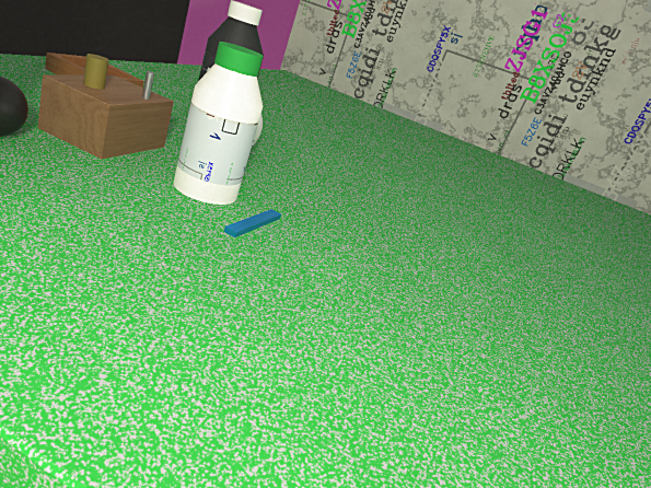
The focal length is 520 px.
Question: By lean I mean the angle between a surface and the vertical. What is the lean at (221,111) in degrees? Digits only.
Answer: 0

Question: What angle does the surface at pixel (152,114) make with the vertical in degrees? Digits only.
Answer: 0

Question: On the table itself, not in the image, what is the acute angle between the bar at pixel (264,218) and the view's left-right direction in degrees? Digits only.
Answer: 65

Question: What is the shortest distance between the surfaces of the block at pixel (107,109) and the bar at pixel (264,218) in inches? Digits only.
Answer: 4.6

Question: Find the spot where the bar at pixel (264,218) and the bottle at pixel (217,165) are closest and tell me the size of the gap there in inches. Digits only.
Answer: 1.0

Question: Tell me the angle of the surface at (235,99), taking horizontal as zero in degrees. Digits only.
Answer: 62

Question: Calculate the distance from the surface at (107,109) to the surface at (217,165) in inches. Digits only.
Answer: 3.4

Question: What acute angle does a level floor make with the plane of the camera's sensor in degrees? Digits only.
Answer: 68

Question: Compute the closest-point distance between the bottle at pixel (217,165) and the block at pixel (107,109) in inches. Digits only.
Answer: 1.8

